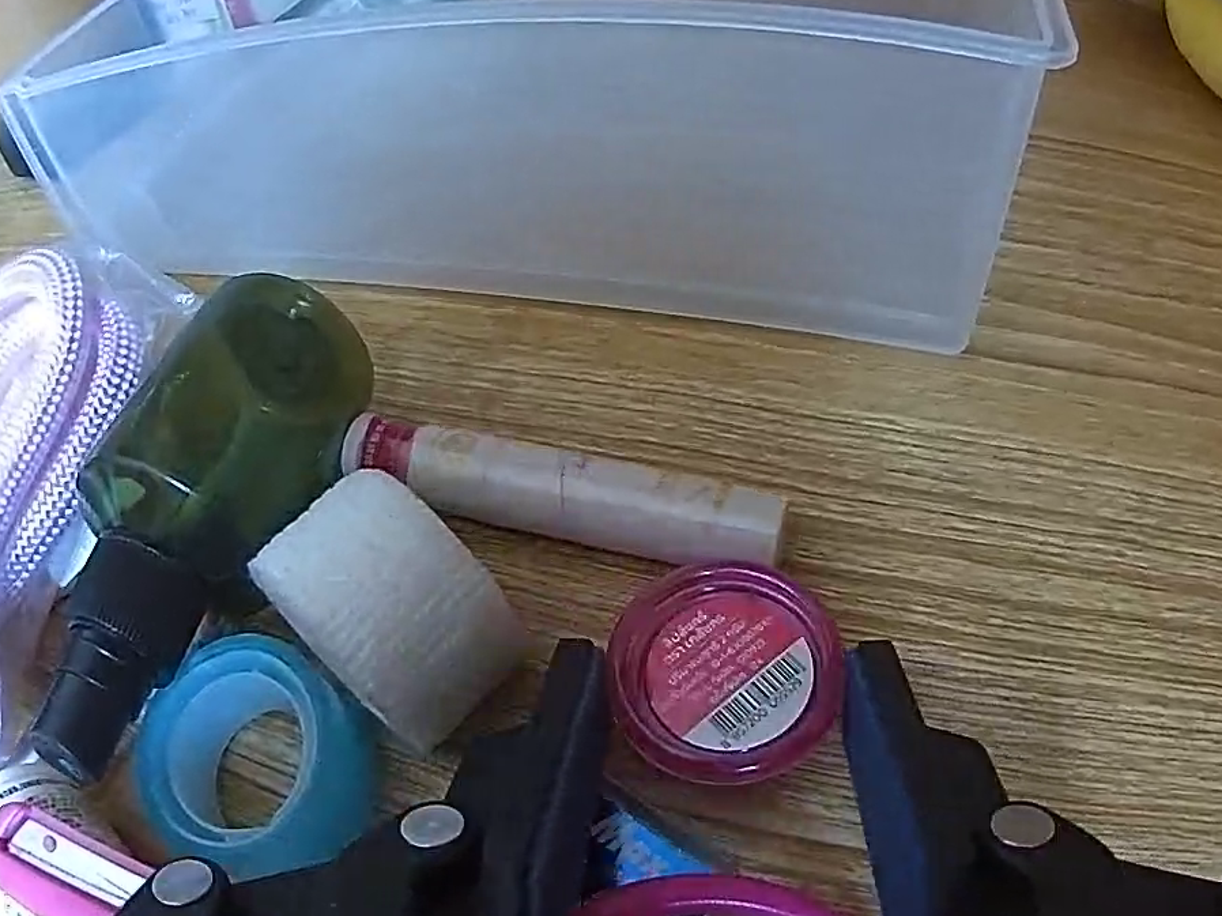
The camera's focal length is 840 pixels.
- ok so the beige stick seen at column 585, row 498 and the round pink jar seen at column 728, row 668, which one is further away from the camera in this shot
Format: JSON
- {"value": "beige stick"}
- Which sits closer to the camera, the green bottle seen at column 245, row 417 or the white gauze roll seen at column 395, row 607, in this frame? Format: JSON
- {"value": "white gauze roll"}
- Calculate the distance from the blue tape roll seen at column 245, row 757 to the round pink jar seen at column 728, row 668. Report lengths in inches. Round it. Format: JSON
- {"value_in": 3}
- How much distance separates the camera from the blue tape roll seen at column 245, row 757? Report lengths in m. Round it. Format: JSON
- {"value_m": 0.12}
